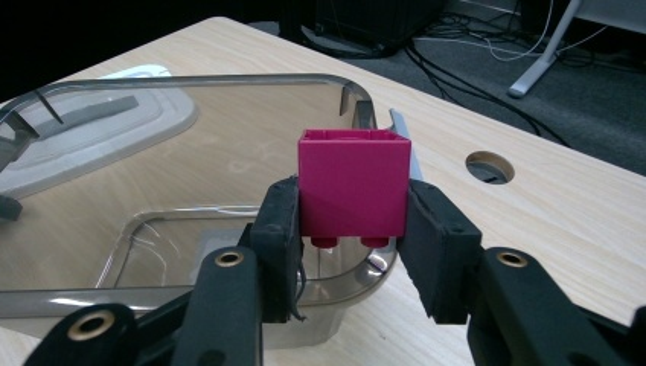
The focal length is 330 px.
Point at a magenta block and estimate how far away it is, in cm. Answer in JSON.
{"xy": [352, 160], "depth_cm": 9.2}
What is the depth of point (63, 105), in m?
0.231
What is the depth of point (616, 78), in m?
1.630
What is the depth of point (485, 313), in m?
0.068
